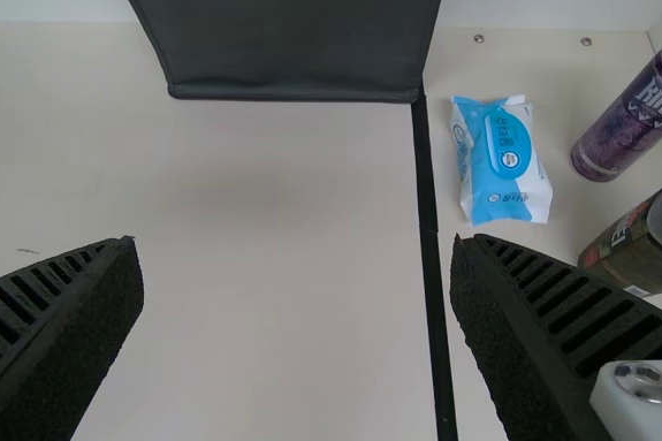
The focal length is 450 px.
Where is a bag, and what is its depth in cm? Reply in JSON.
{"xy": [248, 21], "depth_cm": 44.0}
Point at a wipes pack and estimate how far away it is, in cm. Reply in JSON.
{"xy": [505, 184], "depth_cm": 43.9}
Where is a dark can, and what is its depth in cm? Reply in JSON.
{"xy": [644, 253], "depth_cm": 35.5}
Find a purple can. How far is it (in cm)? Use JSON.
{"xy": [659, 98], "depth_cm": 38.0}
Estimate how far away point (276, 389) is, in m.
0.41
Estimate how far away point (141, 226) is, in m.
0.47
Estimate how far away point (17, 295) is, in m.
0.09
